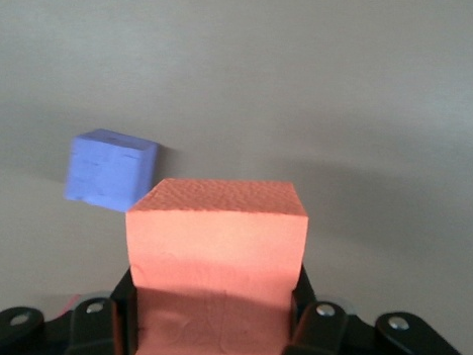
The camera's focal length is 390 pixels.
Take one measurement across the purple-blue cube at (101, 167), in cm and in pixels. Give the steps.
True size ≈ 8.4 cm
Edge pixels: (69, 160), (153, 180)
Apparent size = √((153 - 69)² + (180 - 160)²) = 86 px
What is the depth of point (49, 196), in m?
0.412
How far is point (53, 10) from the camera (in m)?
0.387
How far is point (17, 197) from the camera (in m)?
0.414
